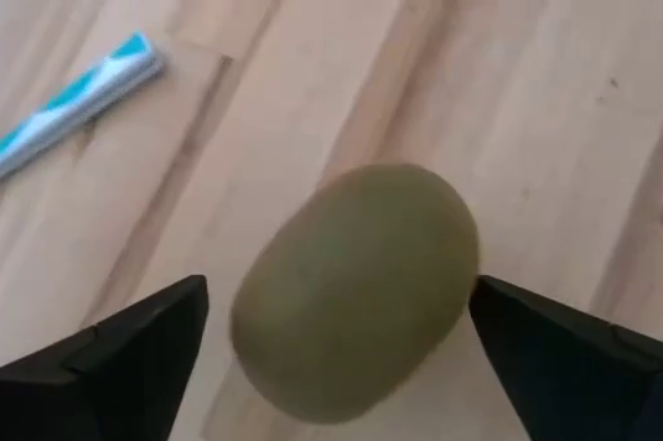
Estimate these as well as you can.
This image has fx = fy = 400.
Prompt: Which way and how far, horizontally and vertically, to line the fingers up with the kiwi (cm)? Tell me briefly.
Response: You'd go 0.0 cm right and 2.1 cm up.

